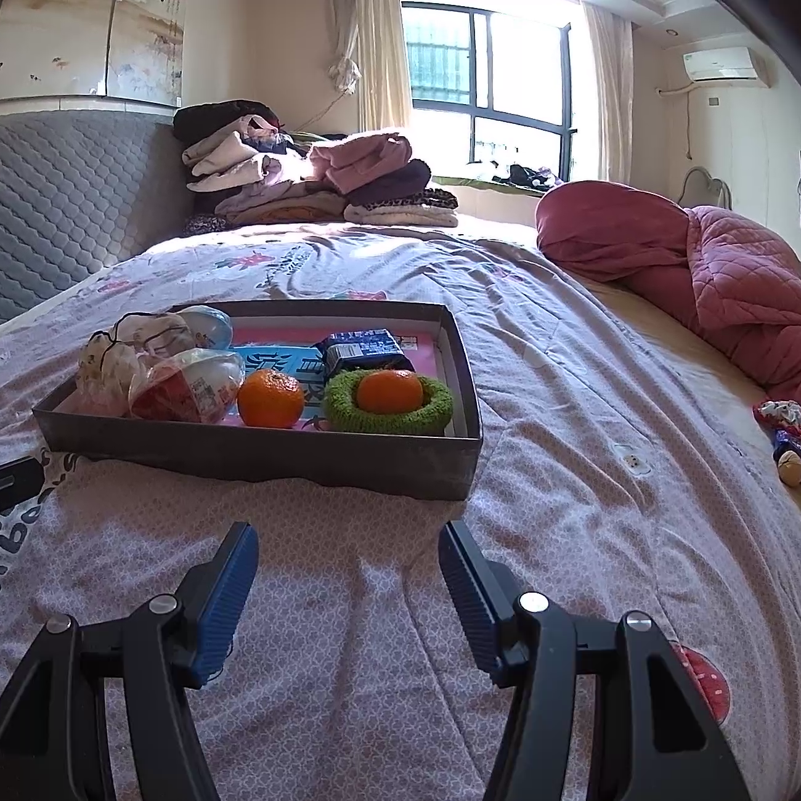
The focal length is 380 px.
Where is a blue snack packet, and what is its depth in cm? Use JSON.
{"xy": [349, 349], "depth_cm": 26.8}
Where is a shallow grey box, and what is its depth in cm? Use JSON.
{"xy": [432, 468], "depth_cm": 17.9}
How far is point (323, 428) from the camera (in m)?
0.229
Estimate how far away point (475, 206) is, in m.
2.335
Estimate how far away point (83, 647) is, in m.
0.058
